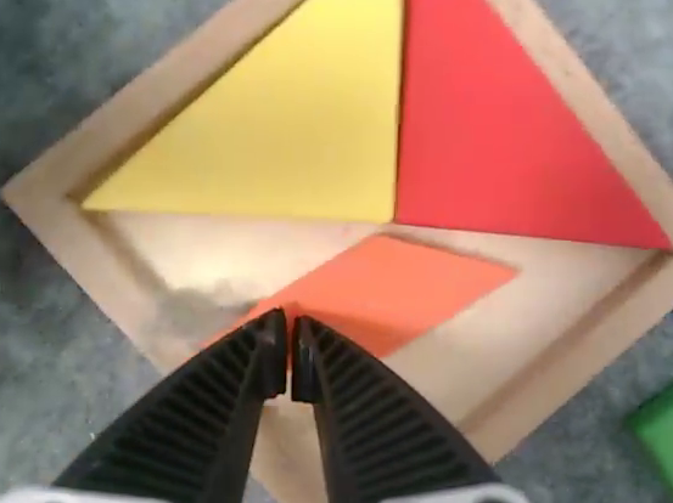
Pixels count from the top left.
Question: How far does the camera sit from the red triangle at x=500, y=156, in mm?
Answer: 130 mm, roughly.

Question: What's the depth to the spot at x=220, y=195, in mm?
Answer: Looks like 123 mm.

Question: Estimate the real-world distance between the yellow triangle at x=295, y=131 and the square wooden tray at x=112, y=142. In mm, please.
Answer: Around 41 mm, point to point.

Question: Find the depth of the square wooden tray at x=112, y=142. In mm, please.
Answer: Roughly 121 mm from the viewpoint.

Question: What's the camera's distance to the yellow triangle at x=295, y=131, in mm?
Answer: I'd say 123 mm.

